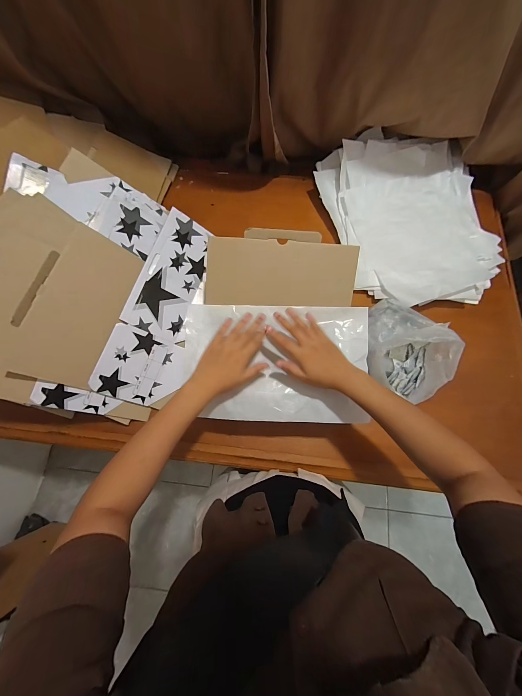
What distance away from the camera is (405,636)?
0.168 meters

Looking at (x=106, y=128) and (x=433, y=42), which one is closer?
(x=433, y=42)

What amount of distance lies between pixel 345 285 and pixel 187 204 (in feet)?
1.680

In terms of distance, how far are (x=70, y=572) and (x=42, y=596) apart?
20mm

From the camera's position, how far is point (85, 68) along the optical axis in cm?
59.2

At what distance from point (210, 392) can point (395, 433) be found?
10.77 inches

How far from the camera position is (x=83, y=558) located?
0.232m

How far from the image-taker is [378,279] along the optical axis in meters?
0.598

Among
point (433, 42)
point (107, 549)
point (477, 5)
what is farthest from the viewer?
point (433, 42)

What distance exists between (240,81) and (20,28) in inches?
17.54

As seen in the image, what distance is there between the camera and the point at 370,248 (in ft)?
2.038

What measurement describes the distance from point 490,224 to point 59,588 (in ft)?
3.439

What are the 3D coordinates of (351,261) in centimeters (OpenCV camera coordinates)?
(16.5, -15.7, 46.3)

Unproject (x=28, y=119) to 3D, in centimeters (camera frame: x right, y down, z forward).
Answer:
(-55.9, -54.8, 61.2)

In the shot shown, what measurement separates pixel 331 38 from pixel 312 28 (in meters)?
0.040

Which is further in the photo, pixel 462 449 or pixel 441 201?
pixel 441 201

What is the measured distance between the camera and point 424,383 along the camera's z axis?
1.651ft

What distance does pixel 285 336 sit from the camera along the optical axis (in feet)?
1.378

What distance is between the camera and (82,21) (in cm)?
51.2

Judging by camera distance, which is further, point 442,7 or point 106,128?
point 106,128

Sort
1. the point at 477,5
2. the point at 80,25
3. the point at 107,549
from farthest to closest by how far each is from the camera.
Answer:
the point at 80,25, the point at 477,5, the point at 107,549

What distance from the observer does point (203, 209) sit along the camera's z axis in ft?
2.307

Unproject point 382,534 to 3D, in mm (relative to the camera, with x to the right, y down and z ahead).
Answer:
(508, 782, 1069)
